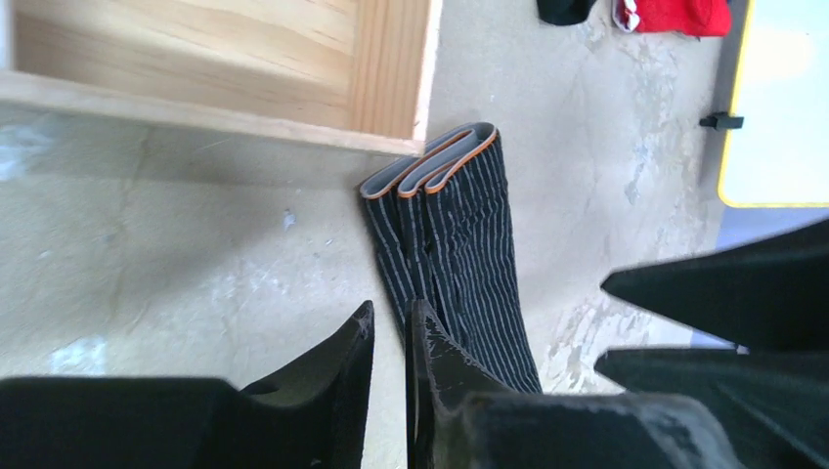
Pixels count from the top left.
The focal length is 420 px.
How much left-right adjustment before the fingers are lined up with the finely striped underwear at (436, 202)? right: 1.5 centimetres
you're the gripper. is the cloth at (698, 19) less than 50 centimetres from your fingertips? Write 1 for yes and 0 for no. 1
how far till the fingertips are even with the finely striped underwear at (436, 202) approximately 6.4 centimetres
